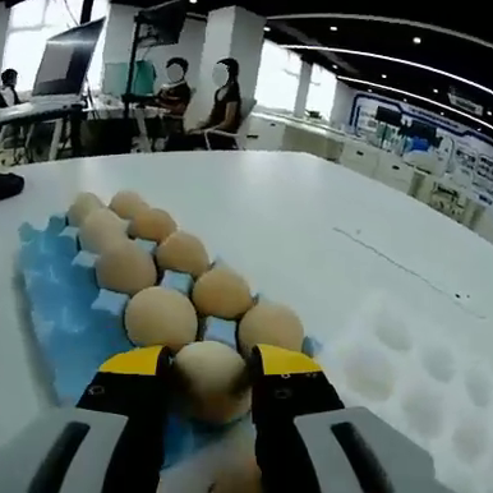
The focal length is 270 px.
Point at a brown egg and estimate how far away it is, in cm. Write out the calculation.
Pixel: (221, 294)
Endpoints: (206, 274), (237, 317)
Apparent size = √((237 - 206)² + (317 - 274)²) = 53 px
Real size ≈ 3.4 cm
Distance = focal length · real size / apparent size = 270 · 3.4 / 53 = 17.3 cm
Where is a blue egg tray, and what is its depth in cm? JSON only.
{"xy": [75, 316], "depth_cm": 14.3}
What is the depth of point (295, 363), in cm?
8.9
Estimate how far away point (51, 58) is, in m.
0.63
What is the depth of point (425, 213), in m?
0.59
